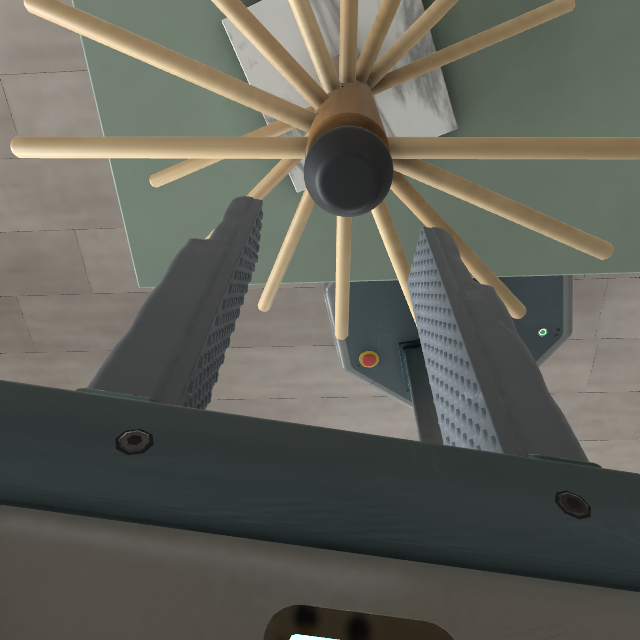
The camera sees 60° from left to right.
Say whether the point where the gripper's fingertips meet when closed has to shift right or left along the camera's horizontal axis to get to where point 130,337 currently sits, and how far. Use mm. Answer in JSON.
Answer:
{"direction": "left", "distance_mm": 44}

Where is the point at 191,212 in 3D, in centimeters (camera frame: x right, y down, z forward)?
(-14.4, -12.0, 62.6)

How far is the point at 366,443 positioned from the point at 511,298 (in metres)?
0.291

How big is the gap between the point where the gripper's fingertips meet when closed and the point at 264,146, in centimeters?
8.3

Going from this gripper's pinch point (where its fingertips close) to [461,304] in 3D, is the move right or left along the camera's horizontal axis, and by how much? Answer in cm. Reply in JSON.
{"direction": "right", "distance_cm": 3.1}

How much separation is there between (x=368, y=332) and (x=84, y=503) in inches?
49.01

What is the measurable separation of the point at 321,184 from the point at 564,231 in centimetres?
15.7

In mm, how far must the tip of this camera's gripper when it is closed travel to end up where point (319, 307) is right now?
1361

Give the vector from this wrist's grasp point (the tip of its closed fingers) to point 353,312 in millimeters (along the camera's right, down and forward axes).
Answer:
(70, 11, 1069)

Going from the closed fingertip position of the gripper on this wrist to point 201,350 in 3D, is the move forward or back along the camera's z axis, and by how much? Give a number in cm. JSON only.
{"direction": "back", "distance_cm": 9.3}

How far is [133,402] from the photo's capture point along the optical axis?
0.258 feet

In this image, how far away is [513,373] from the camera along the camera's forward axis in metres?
0.122

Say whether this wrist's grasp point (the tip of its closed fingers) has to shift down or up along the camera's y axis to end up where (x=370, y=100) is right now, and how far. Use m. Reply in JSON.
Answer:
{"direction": "up", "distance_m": 0.089}

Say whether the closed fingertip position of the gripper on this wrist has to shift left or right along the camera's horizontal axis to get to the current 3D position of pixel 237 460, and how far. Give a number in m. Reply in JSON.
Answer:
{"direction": "left", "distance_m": 0.017}

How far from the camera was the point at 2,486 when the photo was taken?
0.063 metres

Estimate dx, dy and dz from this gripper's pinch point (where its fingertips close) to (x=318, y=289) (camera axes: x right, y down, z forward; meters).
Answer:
(-0.011, -0.056, 1.333)

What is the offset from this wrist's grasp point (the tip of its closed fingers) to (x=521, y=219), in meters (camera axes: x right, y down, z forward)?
(0.101, -0.025, 0.091)

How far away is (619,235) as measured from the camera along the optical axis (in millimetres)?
623

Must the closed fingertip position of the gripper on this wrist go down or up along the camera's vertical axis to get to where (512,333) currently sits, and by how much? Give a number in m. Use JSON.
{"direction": "down", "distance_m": 0.032}

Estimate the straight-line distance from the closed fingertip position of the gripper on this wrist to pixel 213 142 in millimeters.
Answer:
97
